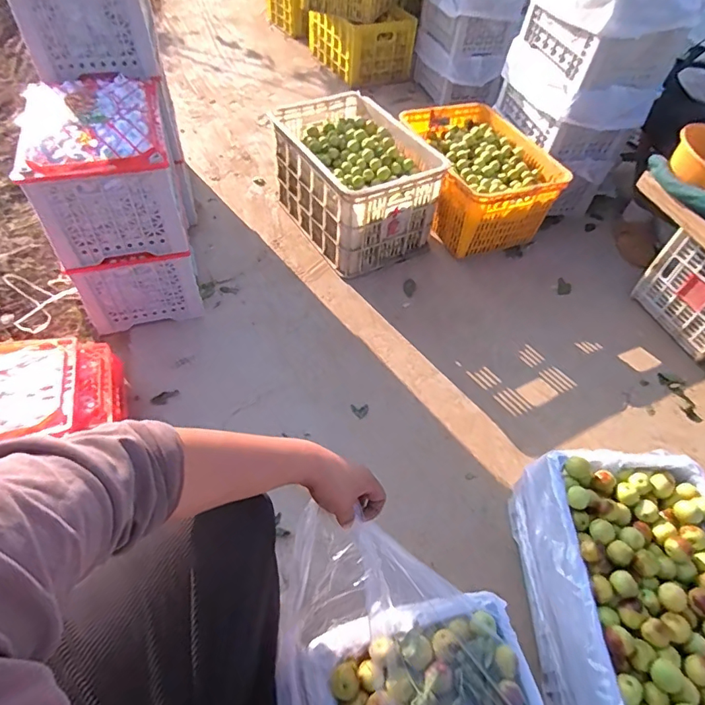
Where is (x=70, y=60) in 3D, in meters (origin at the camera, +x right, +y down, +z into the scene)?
(-0.648, -0.673, 1.050)

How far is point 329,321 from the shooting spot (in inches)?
49.19

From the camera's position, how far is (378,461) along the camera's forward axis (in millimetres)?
1057

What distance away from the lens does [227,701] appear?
50.4 centimetres

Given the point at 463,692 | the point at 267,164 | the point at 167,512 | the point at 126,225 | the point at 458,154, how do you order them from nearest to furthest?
the point at 167,512 → the point at 463,692 → the point at 126,225 → the point at 458,154 → the point at 267,164

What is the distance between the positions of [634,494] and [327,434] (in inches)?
24.11

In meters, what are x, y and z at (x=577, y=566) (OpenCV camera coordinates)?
(0.341, 0.323, 0.718)

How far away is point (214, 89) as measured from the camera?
1.959 m

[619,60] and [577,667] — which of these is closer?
[577,667]

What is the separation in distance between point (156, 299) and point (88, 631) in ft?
2.854

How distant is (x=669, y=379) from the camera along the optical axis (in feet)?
3.917

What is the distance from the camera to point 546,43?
4.320 feet

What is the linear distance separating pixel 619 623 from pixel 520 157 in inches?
48.03

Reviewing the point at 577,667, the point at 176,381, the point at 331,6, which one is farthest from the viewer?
the point at 331,6

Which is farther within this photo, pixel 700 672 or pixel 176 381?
pixel 176 381

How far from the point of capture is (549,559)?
0.768 metres

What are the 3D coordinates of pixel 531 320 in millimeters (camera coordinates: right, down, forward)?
(497, -91, 1300)

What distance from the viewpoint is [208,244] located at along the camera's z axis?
55.36 inches

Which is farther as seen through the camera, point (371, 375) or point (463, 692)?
point (371, 375)

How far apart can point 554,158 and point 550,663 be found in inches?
50.75

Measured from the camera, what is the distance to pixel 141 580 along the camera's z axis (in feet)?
1.496

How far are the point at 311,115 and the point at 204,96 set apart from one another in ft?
2.547

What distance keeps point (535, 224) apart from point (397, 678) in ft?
4.034
